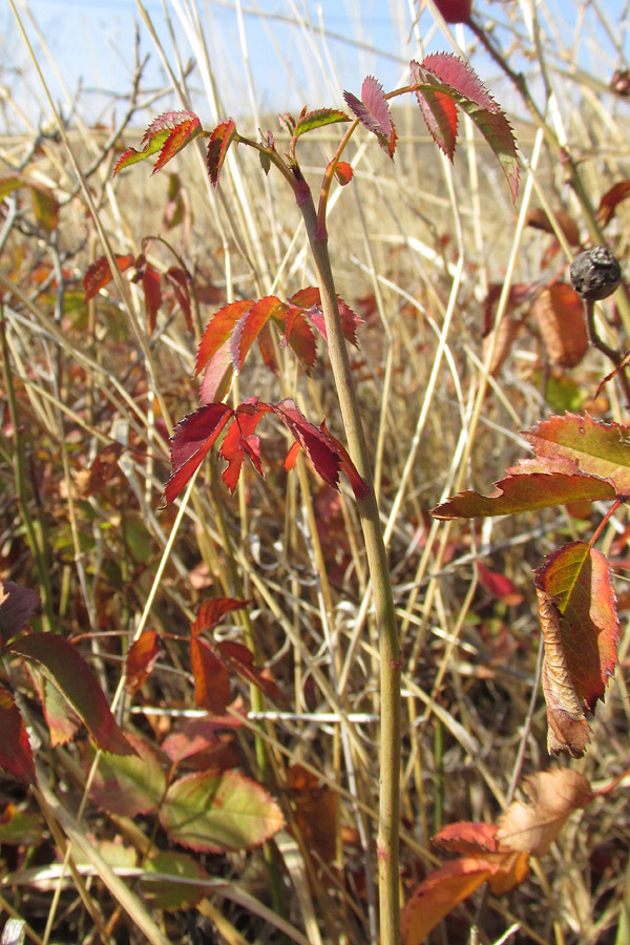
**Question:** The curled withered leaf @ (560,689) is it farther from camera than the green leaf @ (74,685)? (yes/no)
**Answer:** No.

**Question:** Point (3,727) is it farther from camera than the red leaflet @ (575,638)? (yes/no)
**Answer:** Yes.

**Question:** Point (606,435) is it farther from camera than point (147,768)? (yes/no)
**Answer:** No.

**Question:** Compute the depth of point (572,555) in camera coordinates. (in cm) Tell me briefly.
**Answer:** Point (572,555) appears at a camera distance of 15.0 cm.

